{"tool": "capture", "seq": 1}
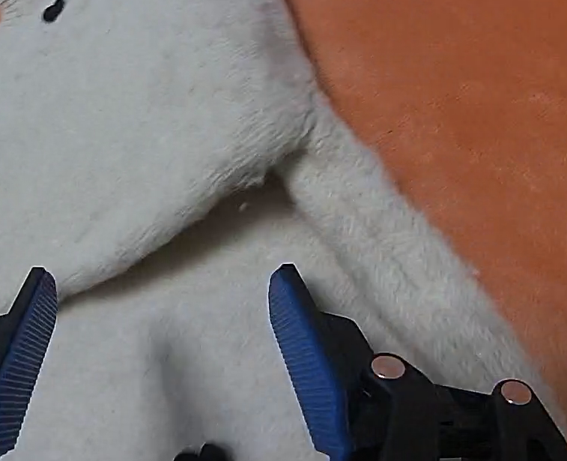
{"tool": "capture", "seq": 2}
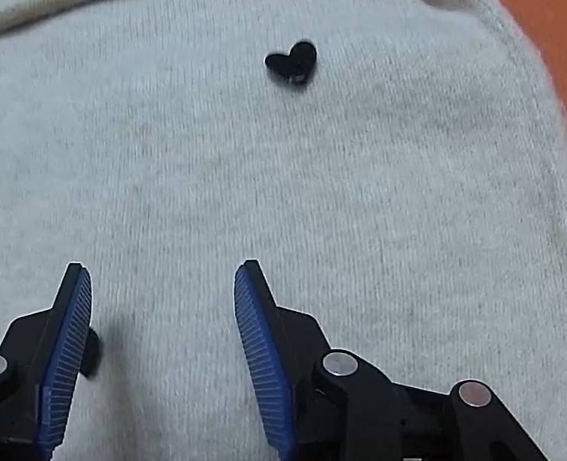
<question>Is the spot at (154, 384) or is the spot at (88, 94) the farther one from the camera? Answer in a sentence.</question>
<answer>The spot at (88, 94) is further.</answer>
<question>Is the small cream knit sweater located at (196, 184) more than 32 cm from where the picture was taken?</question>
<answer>No</answer>
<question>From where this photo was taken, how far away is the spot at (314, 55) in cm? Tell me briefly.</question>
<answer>Looks like 17.2 cm.</answer>
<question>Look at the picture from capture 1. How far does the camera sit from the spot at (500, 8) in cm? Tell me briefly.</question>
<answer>13.5 cm from the camera.</answer>
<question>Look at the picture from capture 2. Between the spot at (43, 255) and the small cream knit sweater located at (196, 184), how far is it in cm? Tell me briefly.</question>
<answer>Just about 6.4 cm.</answer>
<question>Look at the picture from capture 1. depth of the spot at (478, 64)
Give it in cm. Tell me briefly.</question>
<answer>Roughly 13.5 cm.</answer>
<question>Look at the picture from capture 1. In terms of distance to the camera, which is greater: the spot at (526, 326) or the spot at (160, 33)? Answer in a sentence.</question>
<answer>It's the spot at (160, 33).</answer>
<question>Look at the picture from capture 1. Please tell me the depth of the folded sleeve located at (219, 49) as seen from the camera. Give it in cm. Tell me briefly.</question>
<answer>Approximately 15.9 cm.</answer>
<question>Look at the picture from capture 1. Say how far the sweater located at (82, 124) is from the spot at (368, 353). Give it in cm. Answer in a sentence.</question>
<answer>It's about 16.1 cm.</answer>
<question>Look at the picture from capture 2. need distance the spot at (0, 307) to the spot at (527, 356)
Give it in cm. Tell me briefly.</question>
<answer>Looks like 18.6 cm.</answer>
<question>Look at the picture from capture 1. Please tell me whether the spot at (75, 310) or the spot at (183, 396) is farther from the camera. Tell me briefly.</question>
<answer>Farther: the spot at (75, 310)</answer>
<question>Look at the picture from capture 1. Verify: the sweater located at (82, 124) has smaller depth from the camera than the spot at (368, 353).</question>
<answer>No</answer>
